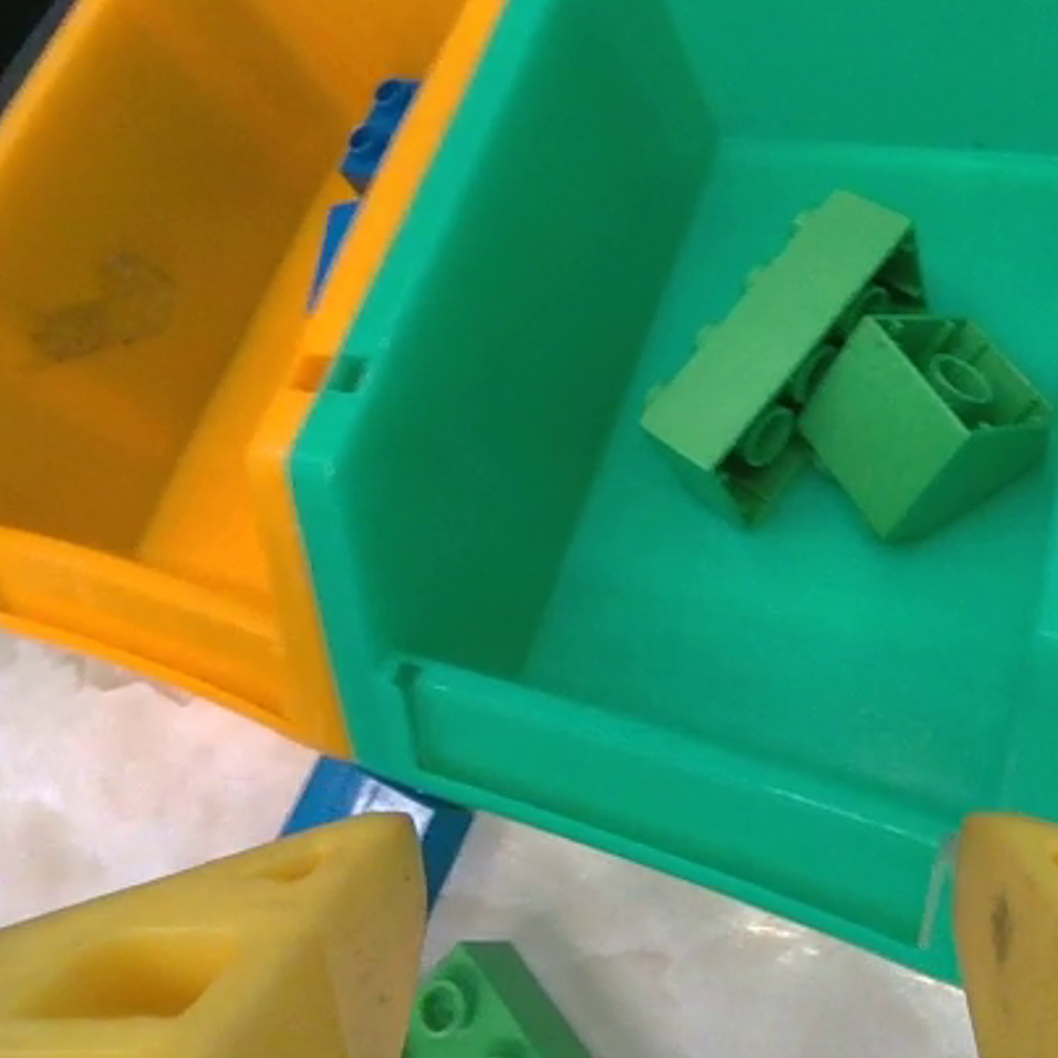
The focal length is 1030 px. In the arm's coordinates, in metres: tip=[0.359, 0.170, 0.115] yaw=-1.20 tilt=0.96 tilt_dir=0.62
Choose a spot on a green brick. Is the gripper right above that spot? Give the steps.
Green brick: at (488, 1035)
Where the gripper would land: (840, 915)
Error right in the image ≈ -0.064 m
Error up in the image ≈ -0.017 m
Image right, in the arm's axes = (cos(yaw), sin(yaw)) = (cos(-1.20), sin(-1.20)) = (0.362, -0.932)
Image up, in the arm's axes = (-sin(yaw), cos(yaw)) = (0.932, 0.362)
Move = error right × image right + error up × image up = -0.064 × (0.362, -0.932) + (-0.017) × (0.932, 0.362) = (-0.039, 0.053) m
Goal = tip + move = (0.359, 0.170) + (-0.039, 0.053) = (0.320, 0.223) m
Length of the move = √((-0.039)² + 0.053²) = 0.066 m
Lined up (within 0.02 m)? 0.066 ≥ 0.02, so no
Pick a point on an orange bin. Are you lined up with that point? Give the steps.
Orange bin: at (87, 367)
Where the gripper would land: (840, 915)
Error right in the image ≈ -0.171 m
Error up in the image ≈ 0.124 m
Image right, in the arm's axes = (cos(yaw), sin(yaw)) = (cos(-1.20), sin(-1.20)) = (0.362, -0.932)
Image up, in the arm's axes = (-sin(yaw), cos(yaw)) = (0.932, 0.362)
Move = error right × image right + error up × image up = -0.171 × (0.362, -0.932) + 0.124 × (0.932, 0.362) = (0.054, 0.204) m
Goal = tip + move = (0.359, 0.170) + (0.054, 0.204) = (0.413, 0.374) m
Length of the move = √(0.054² + 0.204²) = 0.211 m
Lined up (within 0.02 m)? 0.211 ≥ 0.02, so no
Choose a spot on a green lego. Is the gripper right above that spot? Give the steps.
Green lego: at (920, 420)
Where the gripper would land: (840, 915)
Error right in the image ≈ 0.020 m
Error up in the image ≈ 0.081 m
Image right, in the arm's axes = (cos(yaw), sin(yaw)) = (cos(-1.20), sin(-1.20)) = (0.362, -0.932)
Image up, in the arm's axes = (-sin(yaw), cos(yaw)) = (0.932, 0.362)
Move = error right × image right + error up × image up = 0.020 × (0.362, -0.932) + 0.081 × (0.932, 0.362) = (0.083, 0.011) m
Goal = tip + move = (0.359, 0.170) + (0.083, 0.011) = (0.442, 0.181) m
Length of the move = √(0.083² + 0.011²) = 0.084 m
Lined up (within 0.02 m)? 0.084 ≥ 0.02, so no
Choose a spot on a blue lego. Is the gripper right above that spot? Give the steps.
Blue lego: at (344, 792)
Where the gripper would land: (840, 915)
Error right in the image ≈ -0.101 m
Error up in the image ≈ 0.027 m
Image right, in the arm's axes = (cos(yaw), sin(yaw)) = (cos(-1.20), sin(-1.20)) = (0.362, -0.932)
Image up, in the arm's axes = (-sin(yaw), cos(yaw)) = (0.932, 0.362)
Move = error right × image right + error up × image up = -0.101 × (0.362, -0.932) + 0.027 × (0.932, 0.362) = (-0.011, 0.104) m
Goal = tip + move = (0.359, 0.170) + (-0.011, 0.104) = (0.348, 0.274) m
Length of the move = √((-0.011)² + 0.104²) = 0.105 m
Lined up (within 0.02 m)? 0.105 ≥ 0.02, so no
